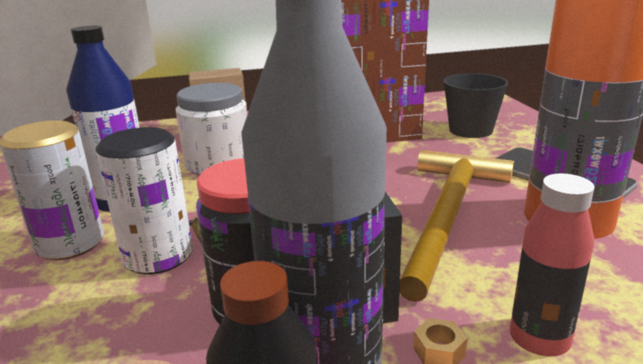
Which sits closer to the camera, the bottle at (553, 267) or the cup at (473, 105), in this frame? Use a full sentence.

Of the bottle at (553, 267) and the cup at (473, 105), the camera is closer to the bottle.

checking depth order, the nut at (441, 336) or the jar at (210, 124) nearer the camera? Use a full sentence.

Depth-wise, of the nut at (441, 336) and the jar at (210, 124), the nearer is the nut.

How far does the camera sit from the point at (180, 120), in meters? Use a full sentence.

The distance between the camera and the point at (180, 120) comes out to 0.652 m.

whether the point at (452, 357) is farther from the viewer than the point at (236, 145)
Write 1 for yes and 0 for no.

0

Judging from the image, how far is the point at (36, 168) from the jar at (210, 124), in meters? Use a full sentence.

The distance of the point at (36, 168) from the jar at (210, 124) is about 0.215 m.

